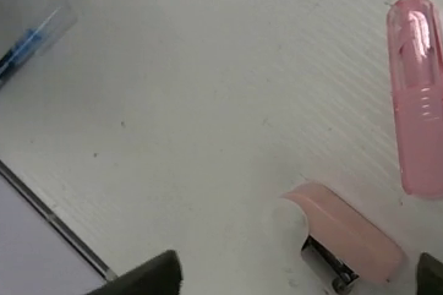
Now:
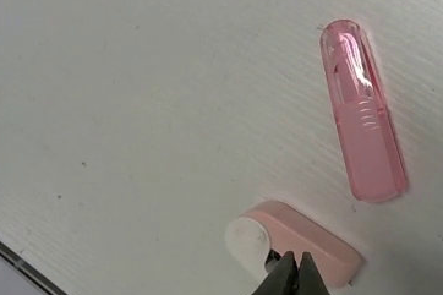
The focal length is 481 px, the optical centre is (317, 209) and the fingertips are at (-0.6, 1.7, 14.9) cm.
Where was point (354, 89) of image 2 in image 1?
[418, 74]
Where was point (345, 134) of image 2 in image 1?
[402, 122]
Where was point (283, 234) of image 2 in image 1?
[323, 220]
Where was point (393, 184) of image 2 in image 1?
out of view
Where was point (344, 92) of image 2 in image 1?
[406, 76]
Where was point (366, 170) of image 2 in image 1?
[420, 163]
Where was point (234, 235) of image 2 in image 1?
[271, 216]
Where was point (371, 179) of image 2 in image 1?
[424, 173]
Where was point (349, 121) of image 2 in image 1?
[408, 109]
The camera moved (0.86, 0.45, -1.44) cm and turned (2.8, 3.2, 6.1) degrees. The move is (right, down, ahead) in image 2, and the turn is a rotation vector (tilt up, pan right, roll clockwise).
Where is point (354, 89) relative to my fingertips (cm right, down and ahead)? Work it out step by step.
Same point in image 1: (418, 74)
Lens distortion: small
Without the rotation = (418, 74) rotated by (-2.8, -3.2, -6.1) degrees = (376, 92)
Disparity in x = 376 - 354 = 22 px
Pixels from centre = 376 - 317 = 59 px
Depth = (focal length * move right - pixels from centre * move ahead) / disparity = (481 * 0.86 - 59 * (-1.44)) / 22 = (413.66 - (-84.96)) / 22 = 498.62 / 22 = 22.7 cm
Right of the camera = (x - centre x) * depth / focal length = (354 - 317) * 22.7 / 481 = 1.7 cm
Down from the camera = (y - centre y) * depth / focal length = (89 - 209) * 22.7 / 481 = -5.7 cm
Offset = (right, down, depth) - fingertips = (1.7, -5.7, 22.7) - (-0.6, 1.7, 14.9) = (2.3, -7.4, 7.8) cm
If I closed now, would that point be between the fingertips? no
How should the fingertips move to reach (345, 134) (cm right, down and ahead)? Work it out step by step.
Same point in image 1: (402, 122)
Lens distortion: small
Without the rotation = (402, 122) rotated by (-2.8, -3.2, -6.1) degrees = (366, 140)
Disparity in x = 366 - 345 = 21 px
Pixels from centre = 366 - 317 = 49 px
Depth = (focal length * move right - pixels from centre * move ahead) / disparity = (481 * 0.86 - 49 * (-1.44)) / 21 = (413.66 - (-70.56)) / 21 = 484.22 / 21 = 23.1 cm
Right of the camera = (x - centre x) * depth / focal length = (345 - 317) * 23.1 / 481 = 1.3 cm
Down from the camera = (y - centre y) * depth / focal length = (134 - 209) * 23.1 / 481 = -3.6 cm
Offset = (right, down, depth) - fingertips = (1.3, -3.6, 23.1) - (-0.6, 1.7, 14.9) = (1.9, -5.3, 8.2) cm
If I closed now, would that point be between the fingertips? no
